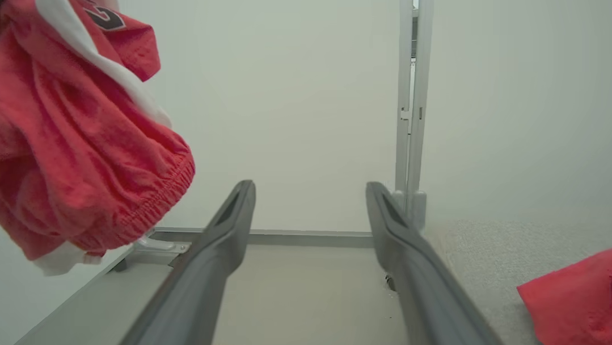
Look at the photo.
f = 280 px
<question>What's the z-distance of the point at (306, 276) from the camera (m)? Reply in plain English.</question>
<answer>The point at (306, 276) lies at roughly 0.891m from the camera.</answer>
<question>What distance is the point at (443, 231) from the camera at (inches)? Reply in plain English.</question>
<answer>The camera is separated from the point at (443, 231) by 19.7in.</answer>
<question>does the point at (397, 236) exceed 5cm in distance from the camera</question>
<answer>Yes</answer>
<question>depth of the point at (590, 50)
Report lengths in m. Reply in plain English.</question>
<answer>The point at (590, 50) has a depth from the camera of 0.679m.</answer>
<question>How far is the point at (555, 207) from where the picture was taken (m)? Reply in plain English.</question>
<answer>The distance between the lens and the point at (555, 207) is 0.824m.</answer>
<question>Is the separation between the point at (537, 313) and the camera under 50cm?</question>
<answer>Yes</answer>
